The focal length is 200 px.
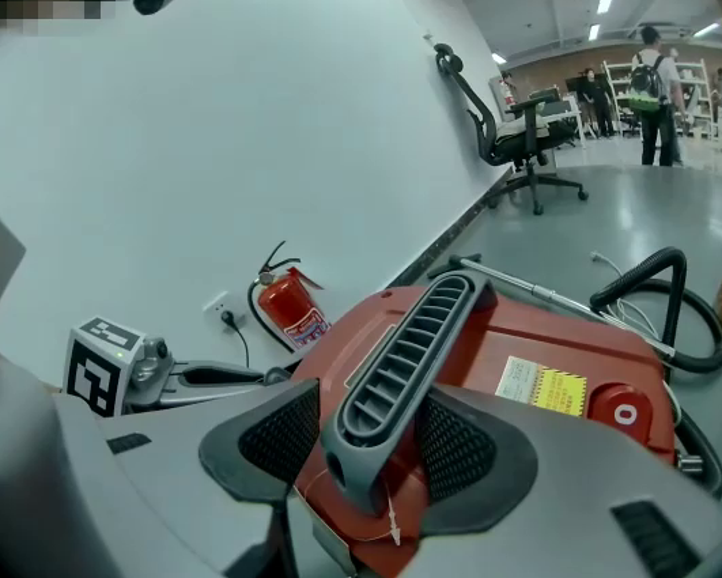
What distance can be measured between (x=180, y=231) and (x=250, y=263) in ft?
0.704

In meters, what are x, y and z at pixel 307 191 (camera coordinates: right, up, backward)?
(-0.174, 0.316, -0.616)

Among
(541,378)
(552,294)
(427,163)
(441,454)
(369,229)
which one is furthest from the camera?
(427,163)

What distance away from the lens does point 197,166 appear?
42.2 centimetres

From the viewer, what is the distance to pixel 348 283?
75.8cm

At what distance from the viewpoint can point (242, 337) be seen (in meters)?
0.565

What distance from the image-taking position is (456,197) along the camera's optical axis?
108.1 cm

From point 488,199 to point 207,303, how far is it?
5.529ft

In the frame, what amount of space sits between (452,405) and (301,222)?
651mm

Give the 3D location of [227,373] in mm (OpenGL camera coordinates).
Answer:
(-148, -94, -199)

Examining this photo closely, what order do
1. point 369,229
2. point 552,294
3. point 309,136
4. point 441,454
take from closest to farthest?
point 441,454 < point 552,294 < point 309,136 < point 369,229

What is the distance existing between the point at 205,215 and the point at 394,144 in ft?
2.565

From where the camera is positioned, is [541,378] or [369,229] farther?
[369,229]

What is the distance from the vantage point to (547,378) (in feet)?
0.306

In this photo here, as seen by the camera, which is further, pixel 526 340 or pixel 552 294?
pixel 552 294

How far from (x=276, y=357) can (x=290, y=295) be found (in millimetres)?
261

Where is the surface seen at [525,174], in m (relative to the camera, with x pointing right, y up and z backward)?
(1.120, 0.770, -1.047)

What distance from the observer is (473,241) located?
1016mm

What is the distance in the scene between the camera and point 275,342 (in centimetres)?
62.4

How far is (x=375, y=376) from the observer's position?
91 mm

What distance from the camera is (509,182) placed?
1.263 m

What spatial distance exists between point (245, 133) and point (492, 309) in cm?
72.4

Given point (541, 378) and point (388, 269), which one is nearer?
point (541, 378)
